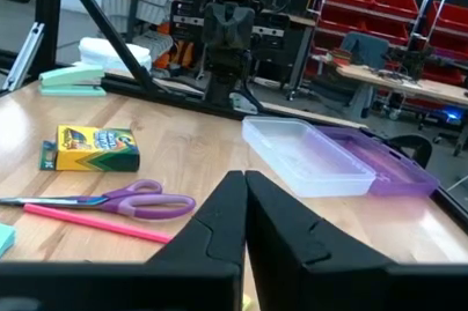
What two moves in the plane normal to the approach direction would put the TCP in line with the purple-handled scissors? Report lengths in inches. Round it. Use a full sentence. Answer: The sideways and vertical offset from the gripper's axis to the purple-handled scissors is 4 inches to the left and 6 inches down.
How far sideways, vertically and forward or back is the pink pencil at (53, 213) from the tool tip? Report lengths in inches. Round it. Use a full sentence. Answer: My fingers reach the pink pencil at (53, 213) once I move 6 inches to the left, 6 inches down and 8 inches forward.
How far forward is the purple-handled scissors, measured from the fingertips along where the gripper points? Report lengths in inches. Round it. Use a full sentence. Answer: The axial distance from the jaws to the purple-handled scissors is 10 inches.
